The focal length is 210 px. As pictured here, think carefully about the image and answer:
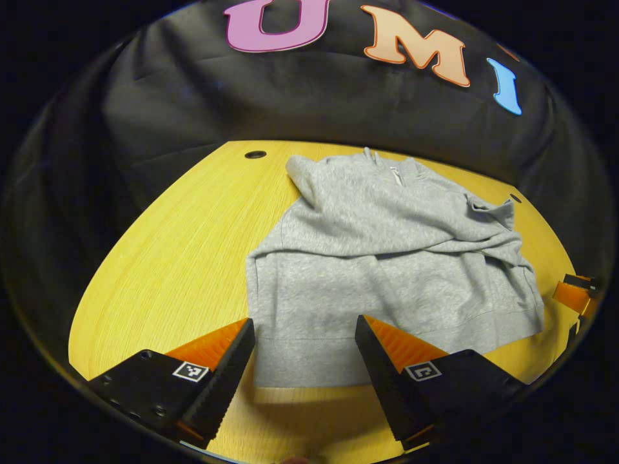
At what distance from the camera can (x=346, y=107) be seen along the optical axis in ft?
1.438

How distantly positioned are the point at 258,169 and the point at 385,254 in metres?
0.311

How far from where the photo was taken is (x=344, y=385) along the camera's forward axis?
11.6 centimetres

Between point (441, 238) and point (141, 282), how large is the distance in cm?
36.8

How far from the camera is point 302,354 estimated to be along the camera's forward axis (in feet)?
0.445

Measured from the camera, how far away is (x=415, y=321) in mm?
155

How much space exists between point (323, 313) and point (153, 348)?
175 millimetres

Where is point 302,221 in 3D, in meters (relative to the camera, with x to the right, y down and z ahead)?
(-0.009, -0.014, 0.239)

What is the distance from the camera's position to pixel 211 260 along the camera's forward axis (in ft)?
0.708

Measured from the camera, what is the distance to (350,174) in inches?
9.61

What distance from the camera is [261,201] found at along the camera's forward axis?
30.6 cm

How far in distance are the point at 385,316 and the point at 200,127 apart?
2.156ft

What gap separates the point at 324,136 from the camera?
513 mm

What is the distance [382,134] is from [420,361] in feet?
1.893

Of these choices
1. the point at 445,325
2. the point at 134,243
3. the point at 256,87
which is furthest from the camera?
the point at 256,87

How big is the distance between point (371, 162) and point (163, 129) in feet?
1.928

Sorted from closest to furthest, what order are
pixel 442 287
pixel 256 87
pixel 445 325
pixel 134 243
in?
pixel 445 325
pixel 442 287
pixel 134 243
pixel 256 87

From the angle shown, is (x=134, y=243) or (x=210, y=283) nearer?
(x=210, y=283)

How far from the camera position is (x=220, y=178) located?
36.5cm

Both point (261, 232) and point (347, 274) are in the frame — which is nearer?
point (347, 274)

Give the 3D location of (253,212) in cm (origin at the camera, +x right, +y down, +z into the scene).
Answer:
(-7.9, -3.1, 28.3)

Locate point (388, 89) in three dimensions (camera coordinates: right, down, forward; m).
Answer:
(0.205, -0.414, 0.380)
